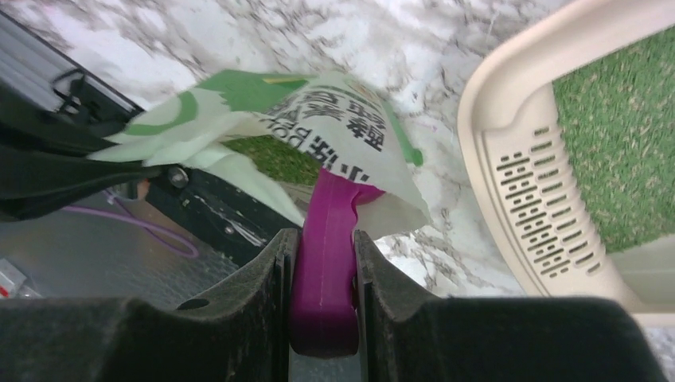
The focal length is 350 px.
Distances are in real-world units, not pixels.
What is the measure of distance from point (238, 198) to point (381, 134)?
1.011 ft

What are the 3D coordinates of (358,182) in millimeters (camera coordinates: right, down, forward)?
(9, -5, 164)

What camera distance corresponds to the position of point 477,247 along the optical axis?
16.05 inches

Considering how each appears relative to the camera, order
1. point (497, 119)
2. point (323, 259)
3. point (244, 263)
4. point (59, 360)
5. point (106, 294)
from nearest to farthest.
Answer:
point (59, 360), point (323, 259), point (497, 119), point (244, 263), point (106, 294)

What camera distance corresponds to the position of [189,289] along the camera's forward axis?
0.56 m

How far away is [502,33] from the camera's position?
1.042ft

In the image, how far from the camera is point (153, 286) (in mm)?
585

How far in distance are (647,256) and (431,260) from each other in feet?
0.73

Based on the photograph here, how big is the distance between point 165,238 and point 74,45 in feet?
0.94

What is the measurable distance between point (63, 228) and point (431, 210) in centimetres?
61.8

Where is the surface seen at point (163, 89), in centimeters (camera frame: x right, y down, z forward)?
(-22.2, -13.1, 43.3)

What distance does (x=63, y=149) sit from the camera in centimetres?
17.3

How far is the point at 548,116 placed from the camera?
260 millimetres

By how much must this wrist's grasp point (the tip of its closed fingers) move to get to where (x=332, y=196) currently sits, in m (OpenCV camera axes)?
(0.002, -0.017, 0.008)

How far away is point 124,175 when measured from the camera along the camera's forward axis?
206 mm

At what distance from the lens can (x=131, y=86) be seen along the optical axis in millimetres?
444

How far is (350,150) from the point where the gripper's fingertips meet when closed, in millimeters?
52

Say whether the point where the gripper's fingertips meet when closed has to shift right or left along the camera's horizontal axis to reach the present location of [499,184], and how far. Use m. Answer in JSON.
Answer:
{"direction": "right", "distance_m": 0.136}

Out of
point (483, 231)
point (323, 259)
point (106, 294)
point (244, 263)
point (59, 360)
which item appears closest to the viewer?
point (59, 360)

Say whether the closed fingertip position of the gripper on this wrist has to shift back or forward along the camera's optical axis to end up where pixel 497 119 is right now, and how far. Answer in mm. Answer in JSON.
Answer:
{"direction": "forward", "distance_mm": 106}

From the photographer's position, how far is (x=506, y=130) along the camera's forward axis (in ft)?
0.86

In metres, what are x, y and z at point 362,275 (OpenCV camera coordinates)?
(0.006, 0.022, 0.094)

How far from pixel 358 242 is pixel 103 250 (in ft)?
2.05

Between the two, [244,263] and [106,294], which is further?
[106,294]

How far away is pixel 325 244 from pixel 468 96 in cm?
20.2

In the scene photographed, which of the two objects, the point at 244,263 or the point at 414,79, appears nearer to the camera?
the point at 414,79

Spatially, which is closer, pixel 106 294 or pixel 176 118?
pixel 176 118
